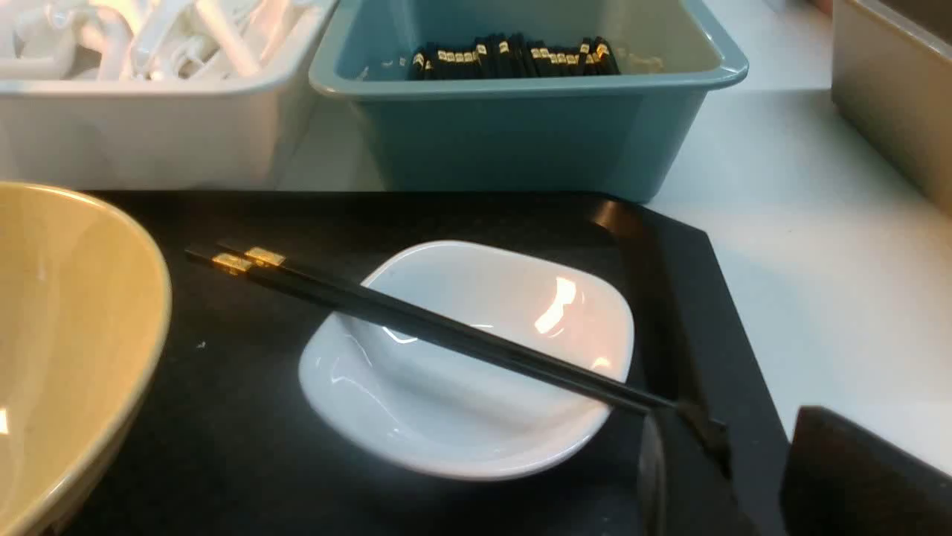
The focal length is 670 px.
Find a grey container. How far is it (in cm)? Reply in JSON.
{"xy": [583, 132], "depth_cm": 38.0}
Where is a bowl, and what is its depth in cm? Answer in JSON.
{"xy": [84, 274], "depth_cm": 26.9}
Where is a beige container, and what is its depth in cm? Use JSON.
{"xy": [890, 32], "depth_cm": 41.4}
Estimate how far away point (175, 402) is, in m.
0.294
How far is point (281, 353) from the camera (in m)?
0.315
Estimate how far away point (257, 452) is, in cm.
27.2
